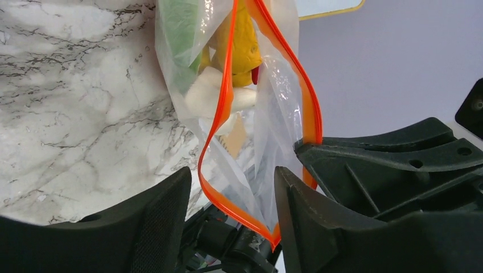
measured fingertip distance to the bag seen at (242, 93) (centimeters): 16.2
